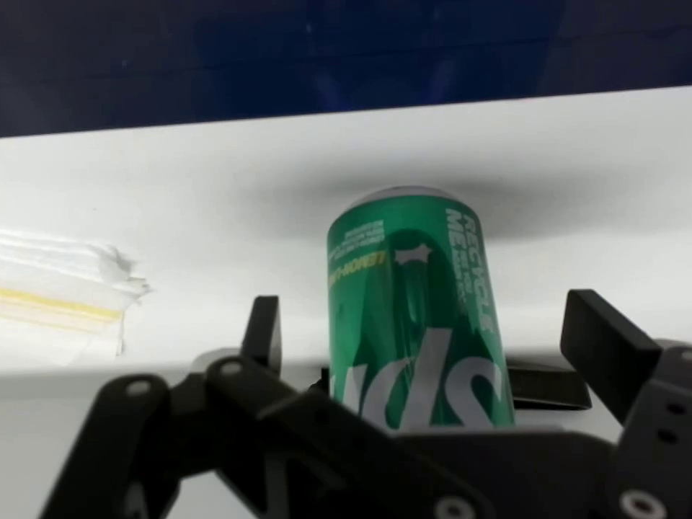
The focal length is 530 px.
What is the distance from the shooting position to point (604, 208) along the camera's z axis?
0.200 meters

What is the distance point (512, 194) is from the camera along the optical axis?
18.8 cm

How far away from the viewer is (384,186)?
180 mm

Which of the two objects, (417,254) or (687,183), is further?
(687,183)

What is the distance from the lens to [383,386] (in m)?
0.152

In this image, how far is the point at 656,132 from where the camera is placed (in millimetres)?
161

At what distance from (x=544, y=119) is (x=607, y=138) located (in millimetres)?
24

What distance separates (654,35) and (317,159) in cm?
10.4

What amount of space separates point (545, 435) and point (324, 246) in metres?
0.136

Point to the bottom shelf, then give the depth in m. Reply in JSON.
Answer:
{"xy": [182, 172], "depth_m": 0.168}

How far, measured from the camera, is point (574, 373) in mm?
407

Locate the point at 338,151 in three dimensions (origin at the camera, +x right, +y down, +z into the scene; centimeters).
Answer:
(-0.2, -3.3, 16.2)

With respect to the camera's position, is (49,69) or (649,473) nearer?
(649,473)

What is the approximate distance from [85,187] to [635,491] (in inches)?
6.70

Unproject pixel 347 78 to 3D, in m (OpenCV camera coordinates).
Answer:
(0.000, -0.053, 0.153)

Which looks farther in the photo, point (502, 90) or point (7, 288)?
point (7, 288)

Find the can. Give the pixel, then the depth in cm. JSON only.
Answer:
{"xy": [409, 289], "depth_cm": 16.1}

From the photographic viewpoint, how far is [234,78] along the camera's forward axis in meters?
0.155

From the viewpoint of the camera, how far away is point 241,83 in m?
0.154
